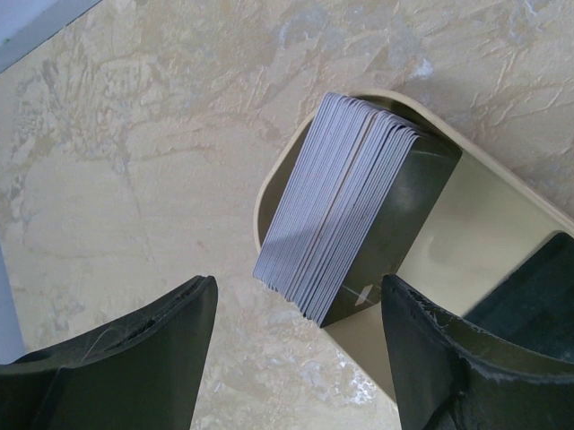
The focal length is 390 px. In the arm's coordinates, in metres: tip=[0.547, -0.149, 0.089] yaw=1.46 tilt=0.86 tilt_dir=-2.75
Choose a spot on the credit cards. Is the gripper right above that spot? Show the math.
Credit cards: pixel (346, 206)
Where the gripper would land: (308, 279)
Gap right in the image ~ 0.017 m
Gap up in the image ~ 0.030 m
Image right, in the arm's axes = (cos(yaw), sin(yaw)) = (cos(1.46), sin(1.46)) = (0.111, 0.994)
Image up, in the arm's axes = (-sin(yaw), cos(yaw)) = (-0.994, 0.111)
Move = gap right * image right + gap up * image up = 0.017 * (0.111, 0.994) + 0.030 * (-0.994, 0.111) = (-0.028, 0.020) m
New position = tip + move = (0.547, -0.149) + (-0.028, 0.020) = (0.519, -0.129) m
Length of the move = sqrt((-0.028)**2 + 0.020**2) = 0.034 m
Lined up (within 0.02 m)? 0.034 >= 0.02, so no
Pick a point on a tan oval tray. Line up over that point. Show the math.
Tan oval tray: pixel (506, 179)
Where the gripper would land: (308, 279)
Gap right in the image ~ 0.067 m
Gap up in the image ~ 0.041 m
Image right, in the arm's axes = (cos(yaw), sin(yaw)) = (cos(1.46), sin(1.46)) = (0.111, 0.994)
Image up, in the arm's axes = (-sin(yaw), cos(yaw)) = (-0.994, 0.111)
Move = gap right * image right + gap up * image up = 0.067 * (0.111, 0.994) + 0.041 * (-0.994, 0.111) = (-0.033, 0.071) m
New position = tip + move = (0.547, -0.149) + (-0.033, 0.071) = (0.514, -0.078) m
Length of the move = sqrt((-0.033)**2 + 0.071**2) = 0.078 m
Lined up already (within 0.02 m)? 0.078 >= 0.02, so no
